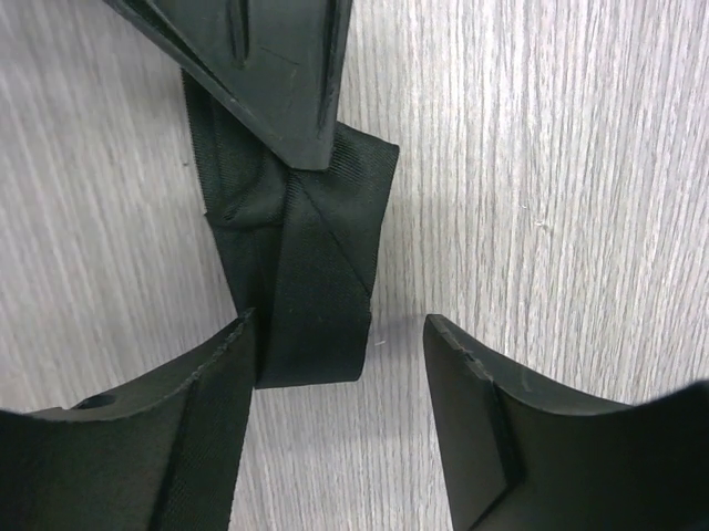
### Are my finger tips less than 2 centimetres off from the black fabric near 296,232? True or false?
False

